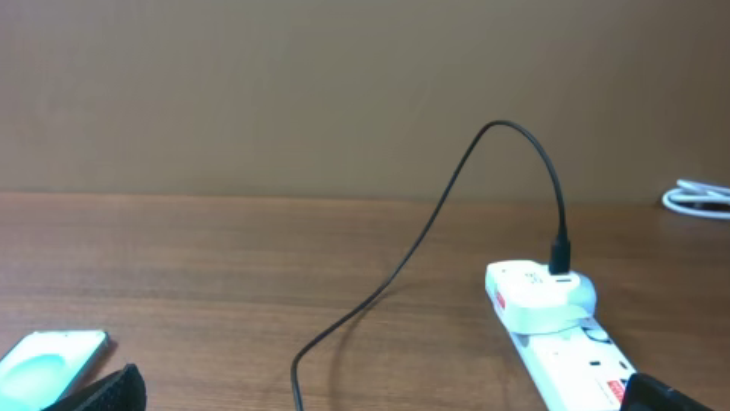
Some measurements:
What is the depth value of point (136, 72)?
About 61.1cm.
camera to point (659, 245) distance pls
About 51.8cm.
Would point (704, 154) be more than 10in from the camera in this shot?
Yes.
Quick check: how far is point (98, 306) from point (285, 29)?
About 35.0cm.
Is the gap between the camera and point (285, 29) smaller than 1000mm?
Yes.
